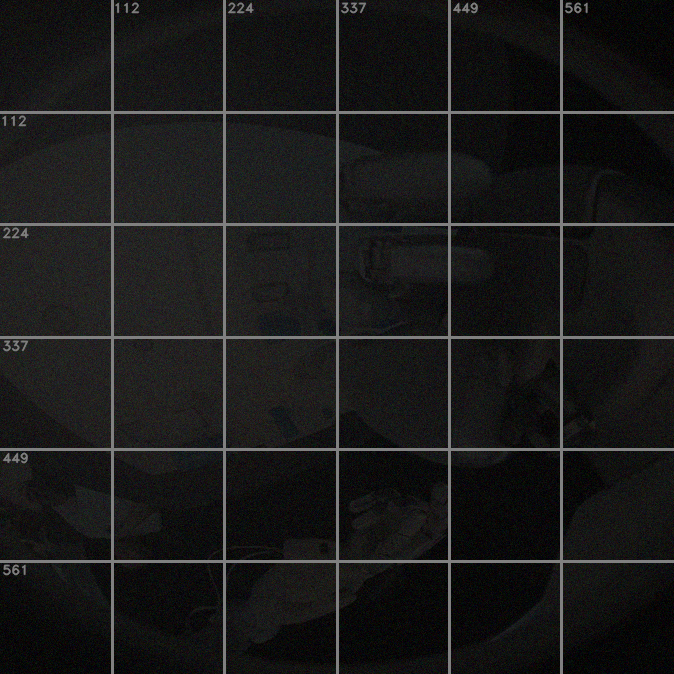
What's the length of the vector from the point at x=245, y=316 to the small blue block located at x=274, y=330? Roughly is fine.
~3 cm
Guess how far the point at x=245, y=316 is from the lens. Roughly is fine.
~15 cm
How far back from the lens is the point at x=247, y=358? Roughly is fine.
~17 cm
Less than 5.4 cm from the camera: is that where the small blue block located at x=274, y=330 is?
no
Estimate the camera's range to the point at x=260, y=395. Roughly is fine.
~20 cm
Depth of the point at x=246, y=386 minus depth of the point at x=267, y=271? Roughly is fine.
~6 cm
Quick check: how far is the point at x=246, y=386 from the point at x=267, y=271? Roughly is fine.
~12 cm
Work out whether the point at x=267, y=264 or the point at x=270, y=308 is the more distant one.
the point at x=270, y=308
